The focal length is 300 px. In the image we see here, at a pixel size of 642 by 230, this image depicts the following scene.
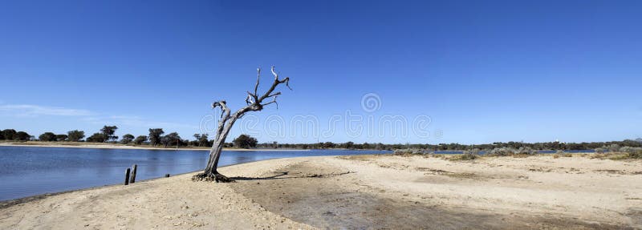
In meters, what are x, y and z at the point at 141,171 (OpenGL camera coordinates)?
(-16.62, -5.21, -27.52)

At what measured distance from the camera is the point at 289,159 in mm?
43375

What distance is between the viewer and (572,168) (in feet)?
64.9

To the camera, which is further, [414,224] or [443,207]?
[443,207]

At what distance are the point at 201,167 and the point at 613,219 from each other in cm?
3143

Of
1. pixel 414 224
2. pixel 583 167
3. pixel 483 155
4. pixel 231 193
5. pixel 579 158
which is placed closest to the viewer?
pixel 414 224

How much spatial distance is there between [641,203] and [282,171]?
64.0 ft

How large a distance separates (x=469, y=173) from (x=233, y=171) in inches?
694

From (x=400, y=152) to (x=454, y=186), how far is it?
112ft

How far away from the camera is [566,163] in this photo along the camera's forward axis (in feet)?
73.6

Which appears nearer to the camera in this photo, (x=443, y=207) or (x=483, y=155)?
(x=443, y=207)

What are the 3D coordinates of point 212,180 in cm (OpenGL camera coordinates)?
(-593, -359, -1619)

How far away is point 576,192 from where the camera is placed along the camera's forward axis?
38.3 ft

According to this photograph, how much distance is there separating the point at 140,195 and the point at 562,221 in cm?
1379

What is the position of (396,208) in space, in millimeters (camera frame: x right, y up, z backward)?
(2512, -3111, -9836)

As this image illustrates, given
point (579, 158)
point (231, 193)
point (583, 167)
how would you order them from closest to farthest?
point (231, 193) < point (583, 167) < point (579, 158)

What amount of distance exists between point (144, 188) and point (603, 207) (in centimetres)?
1722

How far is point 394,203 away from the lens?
1066 cm

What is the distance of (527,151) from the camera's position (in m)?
33.7

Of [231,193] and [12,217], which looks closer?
[12,217]

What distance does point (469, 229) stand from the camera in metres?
7.32

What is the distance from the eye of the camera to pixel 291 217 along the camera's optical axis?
8.69 metres

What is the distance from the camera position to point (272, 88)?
18.3 m
